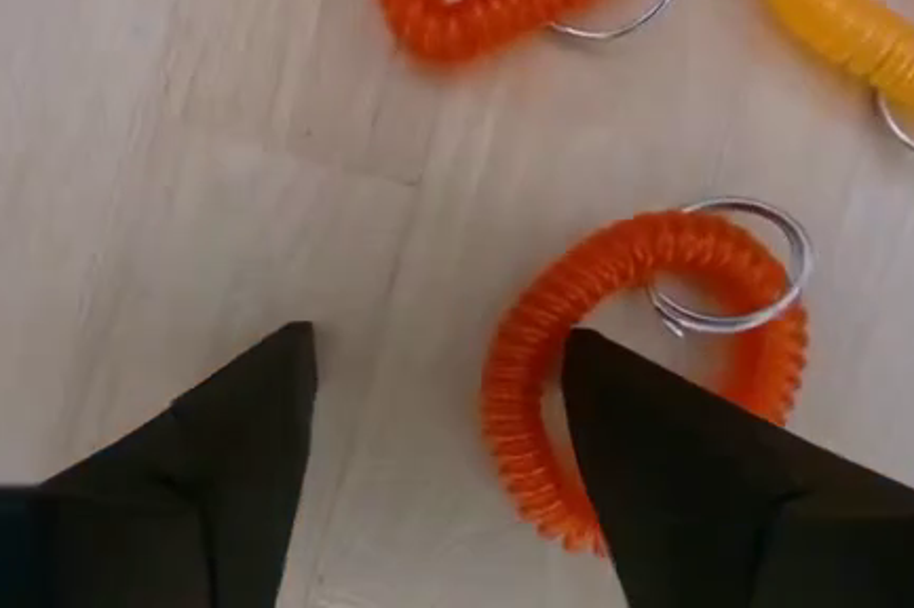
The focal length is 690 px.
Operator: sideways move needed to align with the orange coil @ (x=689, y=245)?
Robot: 4 centimetres to the right
